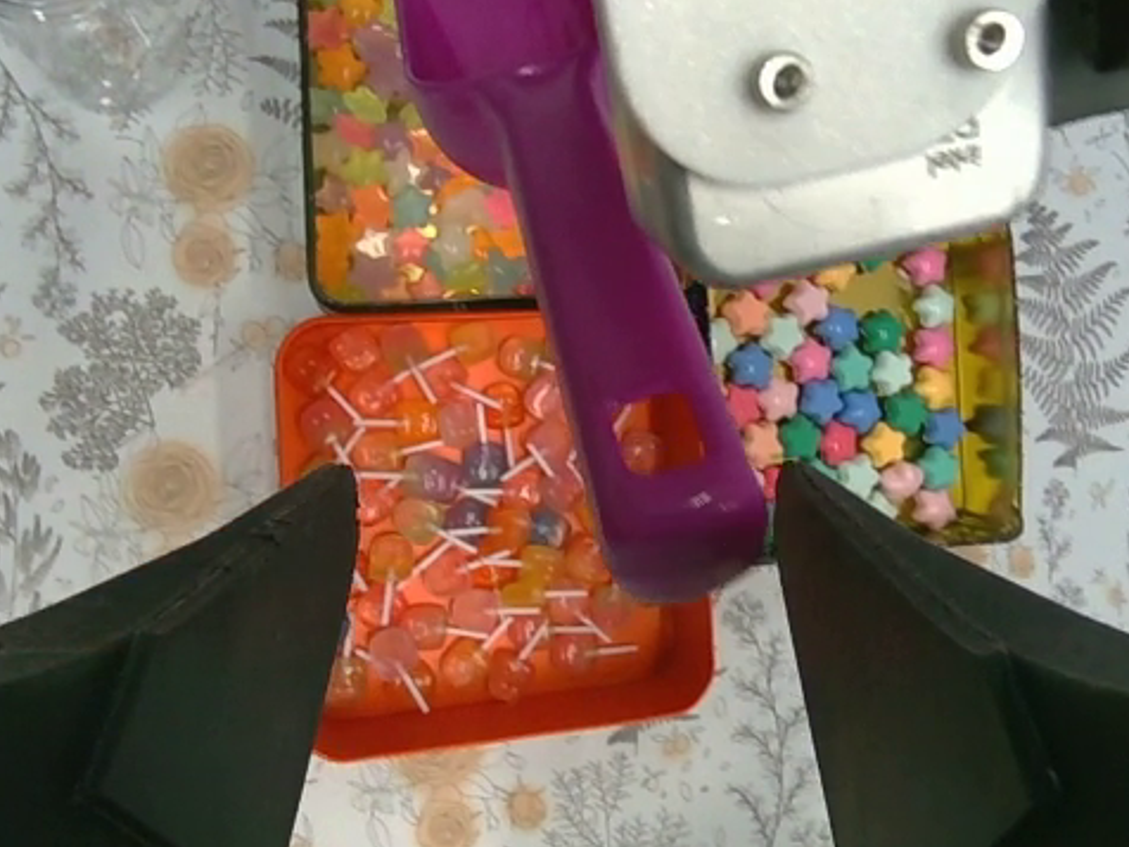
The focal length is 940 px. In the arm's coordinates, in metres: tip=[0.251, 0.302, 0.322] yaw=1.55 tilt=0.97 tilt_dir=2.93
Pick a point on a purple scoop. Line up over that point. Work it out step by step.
Purple scoop: at (492, 1)
Where the gripper would land: (566, 486)
Offset right in the image ≈ 0.002 m
Offset up in the image ≈ 0.118 m
Image right, in the arm's axes = (cos(yaw), sin(yaw)) = (cos(1.55), sin(1.55)) = (0.021, 1.000)
Image up, in the arm's axes = (-sin(yaw), cos(yaw)) = (-1.000, 0.021)
Move = offset right · image right + offset up · image up = 0.002 · (0.021, 1.000) + 0.118 · (-1.000, 0.021) = (-0.118, 0.004) m
Target = tip + move = (0.251, 0.302) + (-0.118, 0.004) = (0.133, 0.306) m
Length of the move = √((-0.118)² + 0.004²) = 0.118 m
Lined up already (within 0.02 m)? 0.118 ≥ 0.02, so no
